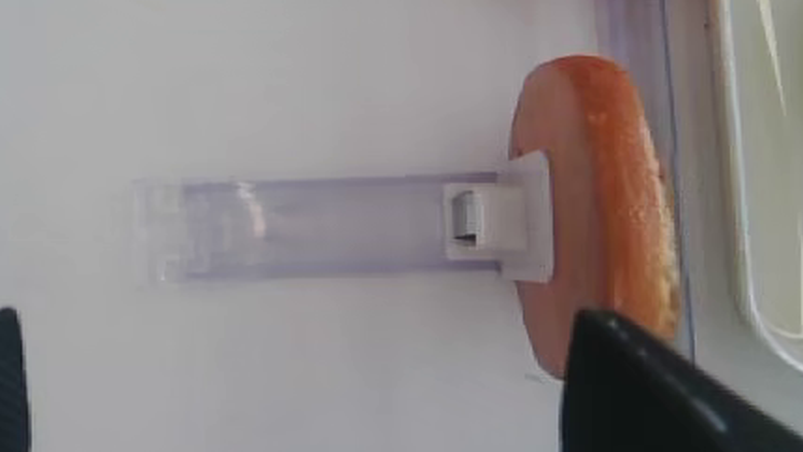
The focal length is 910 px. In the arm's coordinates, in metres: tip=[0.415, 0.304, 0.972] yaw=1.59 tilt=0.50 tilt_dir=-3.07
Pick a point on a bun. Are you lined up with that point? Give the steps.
Bun: pixel (577, 114)
Spot straight below the gripper: (302, 287)
Error right in the picture ≈ 0.072 m
Error up in the picture ≈ 0.047 m
Picture right, in the arm's axes = (cos(yaw), sin(yaw)) = (cos(1.59), sin(1.59)) = (-0.019, 1.000)
Picture up, in the arm's axes = (-sin(yaw), cos(yaw)) = (-1.000, -0.019)
Move = error right * picture right + error up * picture up = 0.072 * (-0.019, 1.000) + 0.047 * (-1.000, -0.019) = (-0.048, 0.071) m
Target = tip + move = (0.415, 0.304) + (-0.048, 0.071) = (0.367, 0.375) m
Length of the move = sqrt((-0.048)^2 + 0.071^2) = 0.086 m
Lined up (within 0.02 m)? 0.086 >= 0.02, so no
